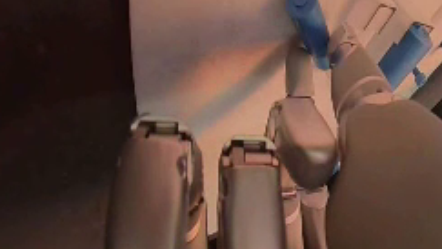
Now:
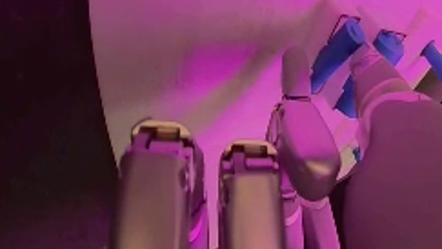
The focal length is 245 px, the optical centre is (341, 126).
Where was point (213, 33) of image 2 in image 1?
[254, 14]
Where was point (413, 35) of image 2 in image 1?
[438, 27]
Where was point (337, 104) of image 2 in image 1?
hidden
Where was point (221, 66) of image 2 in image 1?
[257, 48]
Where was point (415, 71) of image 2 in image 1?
[431, 61]
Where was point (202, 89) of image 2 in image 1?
[236, 71]
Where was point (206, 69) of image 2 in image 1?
[242, 51]
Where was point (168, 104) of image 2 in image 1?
[200, 85]
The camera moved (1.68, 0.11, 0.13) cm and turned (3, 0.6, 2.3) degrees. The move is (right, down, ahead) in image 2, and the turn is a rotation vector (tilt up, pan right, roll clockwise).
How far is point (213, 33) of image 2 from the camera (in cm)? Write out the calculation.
In image 1: (254, 14)
Lens distortion: too large to triangulate
Estimated depth: about 9.5 cm
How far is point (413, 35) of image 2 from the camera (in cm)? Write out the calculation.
In image 1: (438, 27)
Lens distortion: too large to triangulate
Estimated depth: about 21.6 cm
